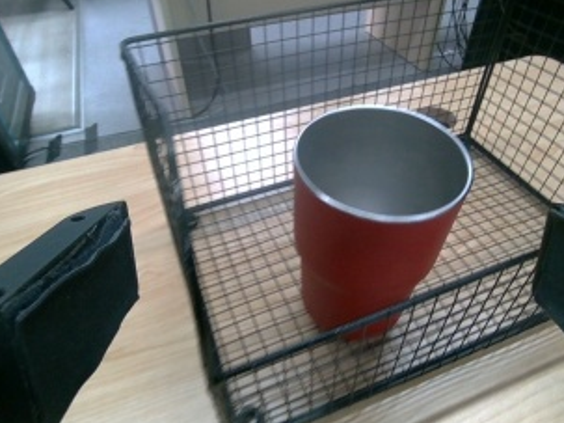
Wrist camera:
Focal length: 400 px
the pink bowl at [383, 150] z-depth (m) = Not in view
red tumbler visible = Yep
